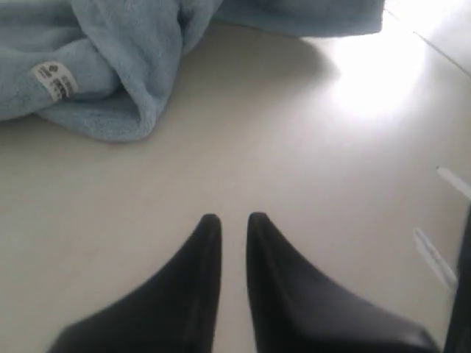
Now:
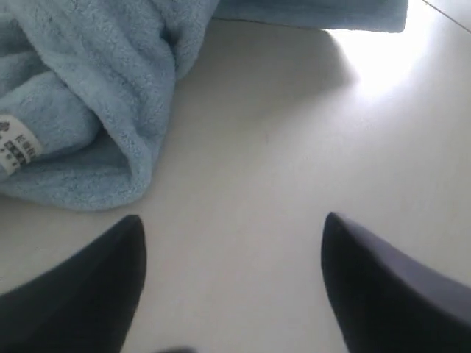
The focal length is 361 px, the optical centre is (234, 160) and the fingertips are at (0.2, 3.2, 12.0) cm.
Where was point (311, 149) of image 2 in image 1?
[289, 129]
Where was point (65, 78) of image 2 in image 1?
[96, 43]
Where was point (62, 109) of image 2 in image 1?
[93, 64]
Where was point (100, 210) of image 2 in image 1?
[115, 142]
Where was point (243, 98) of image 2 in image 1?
[237, 84]
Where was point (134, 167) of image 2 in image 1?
[142, 113]
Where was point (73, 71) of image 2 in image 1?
[103, 39]
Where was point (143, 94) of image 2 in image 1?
[154, 62]
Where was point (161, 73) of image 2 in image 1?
[170, 47]
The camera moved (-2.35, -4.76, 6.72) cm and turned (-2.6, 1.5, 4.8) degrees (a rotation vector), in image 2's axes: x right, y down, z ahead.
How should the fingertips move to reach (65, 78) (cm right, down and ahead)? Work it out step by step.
In image 1: (96, 43)
Lens distortion: small
Without the rotation = (96, 43) rotated by (2.6, -1.5, -4.8) degrees = (73, 36)
Parallax in y = 36 - 78 = -42 px
Pixels from centre = 36 - 160 = -124 px
Depth = (focal length * move down - pixels from centre * move ahead) / parallax = (361 * (-4.76) - (-124) * 6.72) / (-42) = (-1718.36 - (-833.28)) / (-42) = -885.08 / (-42) = 21.1 cm
Right of the camera = (x - centre x) * depth / focal length = (65 - 234) * 21.1 / 361 = -9.9 cm
Down from the camera = (y - centre y) * depth / focal length = (78 - 160) * 21.1 / 361 = -4.8 cm
From the fingertips = (right, down, depth) - fingertips = (-9.9, -4.8, 21.1) - (0.2, 3.2, 12.0) = (-10.1, -8.0, 9.1) cm
Between the fingers? no
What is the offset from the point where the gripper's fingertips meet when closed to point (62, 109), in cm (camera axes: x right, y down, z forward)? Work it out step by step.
In image 1: (93, 64)
Lens distortion: small
Without the rotation = (93, 64) rotated by (2.6, -1.5, -4.8) degrees = (72, 58)
Parallax in y = 58 - 109 = -51 px
Pixels from centre = 58 - 160 = -102 px
Depth = (focal length * move down - pixels from centre * move ahead) / parallax = (361 * (-4.76) - (-102) * 6.72) / (-51) = (-1718.36 - (-685.44)) / (-51) = -1032.92 / (-51) = 20.3 cm
Right of the camera = (x - centre x) * depth / focal length = (62 - 234) * 20.3 / 361 = -9.7 cm
Down from the camera = (y - centre y) * depth / focal length = (109 - 160) * 20.3 / 361 = -2.9 cm
From the fingertips = (right, down, depth) - fingertips = (-9.7, -2.9, 20.3) - (0.2, 3.2, 12.0) = (-9.9, -6.1, 8.3) cm
Between the fingers? no
